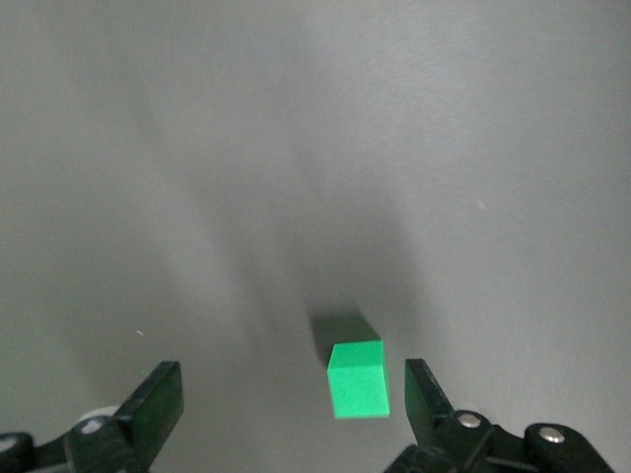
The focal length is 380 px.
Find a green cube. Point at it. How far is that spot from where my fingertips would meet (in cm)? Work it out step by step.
Where the fingertips would meet: at (294, 385), depth ≈ 16.4 cm
Green cube: at (358, 373), depth ≈ 23.2 cm
Forward = object depth - fingertip depth = 23.2 - 16.4 = 6.8 cm
Right of the fingertips ≈ 3.5 cm
Down from the fingertips ≈ 1.9 cm
Distance = √(forward² + right² + down²) = √(6.8² + 3.5² + 1.9²) = 7.9 cm
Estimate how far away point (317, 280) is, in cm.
25.9
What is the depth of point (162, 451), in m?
0.310
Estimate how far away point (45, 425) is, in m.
0.325
